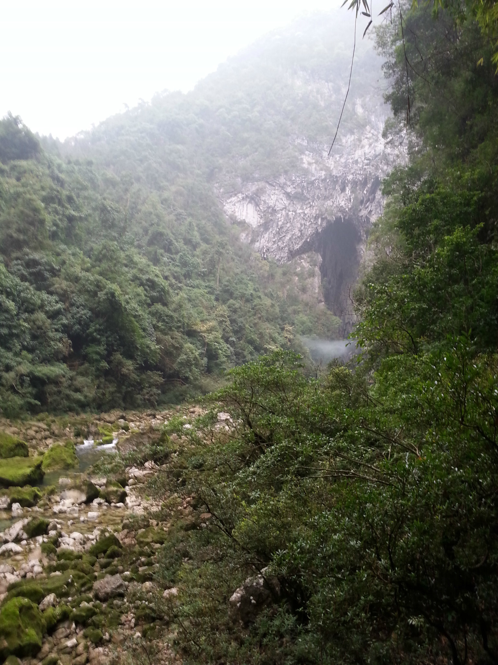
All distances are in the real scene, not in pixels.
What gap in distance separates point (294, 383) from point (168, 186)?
4990 cm

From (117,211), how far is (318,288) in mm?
28943

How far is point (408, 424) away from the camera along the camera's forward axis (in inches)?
120

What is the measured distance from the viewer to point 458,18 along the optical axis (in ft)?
10.7

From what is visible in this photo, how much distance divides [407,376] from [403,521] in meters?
2.54

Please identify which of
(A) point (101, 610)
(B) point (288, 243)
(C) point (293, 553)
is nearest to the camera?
(C) point (293, 553)

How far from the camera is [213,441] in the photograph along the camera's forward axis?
636 centimetres

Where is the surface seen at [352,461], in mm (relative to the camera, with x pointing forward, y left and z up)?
(3176, -843, -1046)

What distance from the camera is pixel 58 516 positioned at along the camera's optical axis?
797 cm

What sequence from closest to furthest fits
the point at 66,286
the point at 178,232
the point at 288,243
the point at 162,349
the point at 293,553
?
1. the point at 293,553
2. the point at 66,286
3. the point at 162,349
4. the point at 178,232
5. the point at 288,243

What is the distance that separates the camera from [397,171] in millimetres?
13211

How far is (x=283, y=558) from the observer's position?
292cm

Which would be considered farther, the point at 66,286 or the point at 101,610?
the point at 66,286

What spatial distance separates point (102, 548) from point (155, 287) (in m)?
22.2

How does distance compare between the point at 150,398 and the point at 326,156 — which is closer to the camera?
the point at 150,398

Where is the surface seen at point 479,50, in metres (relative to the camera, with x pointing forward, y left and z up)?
(8.37, -4.93, 6.03)

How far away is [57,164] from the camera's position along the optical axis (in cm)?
3197

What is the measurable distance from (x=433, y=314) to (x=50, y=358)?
55.7 feet

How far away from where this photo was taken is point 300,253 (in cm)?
5331

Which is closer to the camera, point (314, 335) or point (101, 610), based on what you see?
point (101, 610)

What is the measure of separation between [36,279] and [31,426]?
841 centimetres

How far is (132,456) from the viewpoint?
6020mm

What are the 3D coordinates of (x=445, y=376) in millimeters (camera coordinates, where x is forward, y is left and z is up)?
(2840, -1430, -317)
